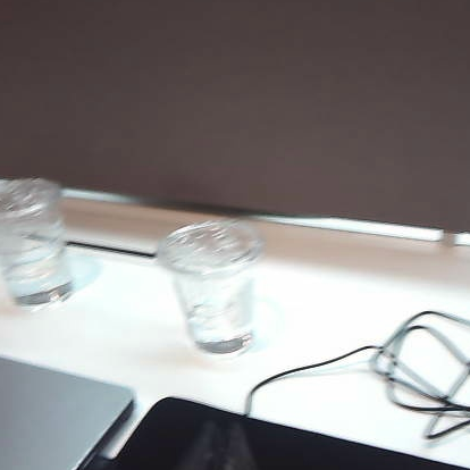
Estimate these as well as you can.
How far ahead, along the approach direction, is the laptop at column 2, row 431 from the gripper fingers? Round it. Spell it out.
Nineteen centimetres.

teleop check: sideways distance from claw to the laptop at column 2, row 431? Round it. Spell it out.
Twenty centimetres to the left.

